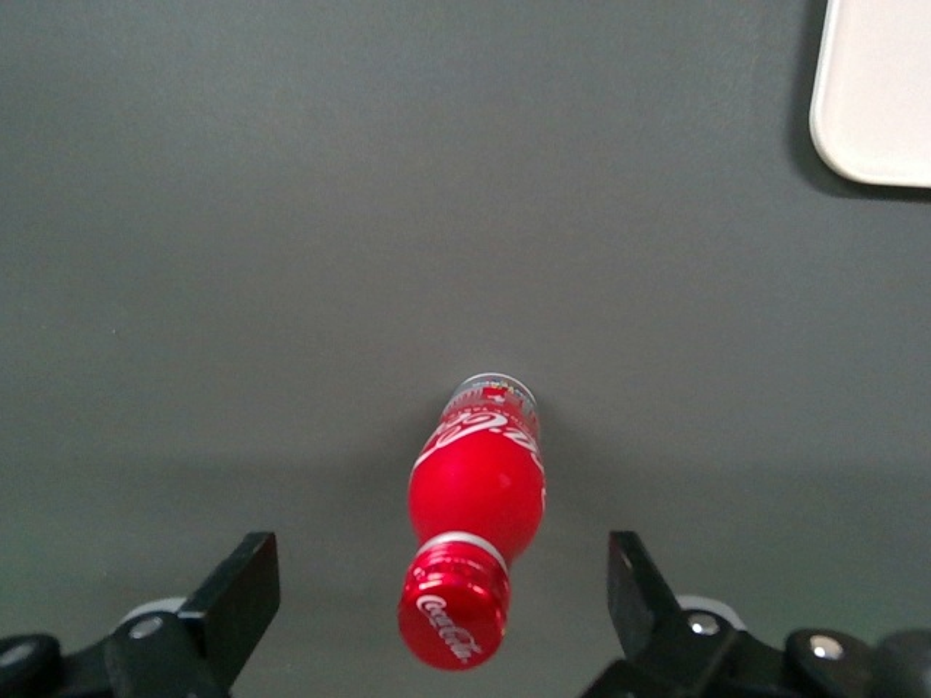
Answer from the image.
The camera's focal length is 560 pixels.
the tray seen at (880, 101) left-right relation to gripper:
right
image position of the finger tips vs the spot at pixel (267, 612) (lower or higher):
higher
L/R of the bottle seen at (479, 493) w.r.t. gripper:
right
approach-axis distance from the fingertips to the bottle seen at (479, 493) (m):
0.036
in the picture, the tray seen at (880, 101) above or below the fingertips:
above
